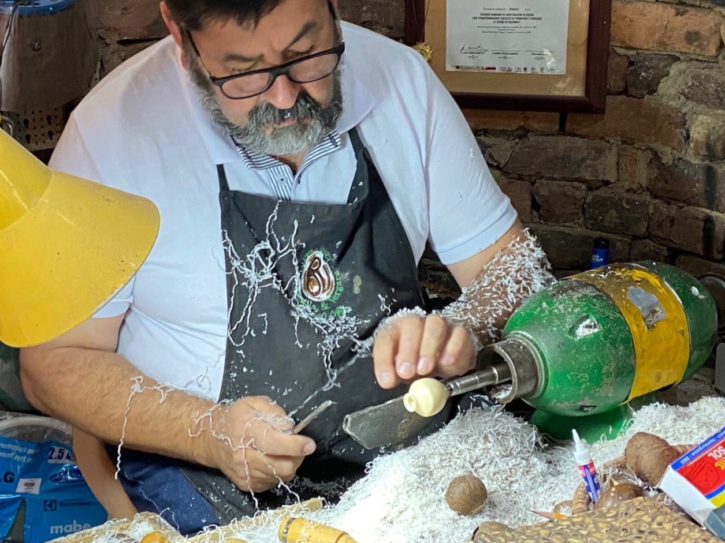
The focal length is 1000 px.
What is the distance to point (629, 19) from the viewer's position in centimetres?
174

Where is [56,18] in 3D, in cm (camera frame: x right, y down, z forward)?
(-44, -37, 143)

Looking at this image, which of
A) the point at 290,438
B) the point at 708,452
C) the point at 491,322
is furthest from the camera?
the point at 491,322

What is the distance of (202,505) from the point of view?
134 centimetres

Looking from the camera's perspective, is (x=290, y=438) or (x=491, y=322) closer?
(x=290, y=438)

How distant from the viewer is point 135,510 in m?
1.43

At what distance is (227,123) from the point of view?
1.32 m

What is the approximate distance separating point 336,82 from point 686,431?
62 centimetres

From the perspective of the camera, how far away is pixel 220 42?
121cm

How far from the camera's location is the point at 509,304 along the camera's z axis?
4.68ft

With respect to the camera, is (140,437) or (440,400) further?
(140,437)

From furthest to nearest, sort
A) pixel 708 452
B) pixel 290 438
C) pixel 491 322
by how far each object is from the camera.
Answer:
pixel 491 322
pixel 290 438
pixel 708 452

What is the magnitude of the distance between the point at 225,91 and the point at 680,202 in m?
0.88

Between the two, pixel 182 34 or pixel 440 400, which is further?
pixel 182 34

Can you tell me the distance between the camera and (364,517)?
104cm

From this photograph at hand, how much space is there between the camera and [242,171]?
1353mm

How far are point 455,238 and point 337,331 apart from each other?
0.29 m

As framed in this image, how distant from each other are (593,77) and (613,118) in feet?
0.28

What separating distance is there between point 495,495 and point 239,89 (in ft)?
1.92

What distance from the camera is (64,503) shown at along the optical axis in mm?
1677

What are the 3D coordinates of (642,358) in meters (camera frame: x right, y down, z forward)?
(0.34, 0.11, 1.21)

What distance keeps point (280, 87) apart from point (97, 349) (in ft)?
1.43

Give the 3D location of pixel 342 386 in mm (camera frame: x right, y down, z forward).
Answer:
(-27, 155, 1344)
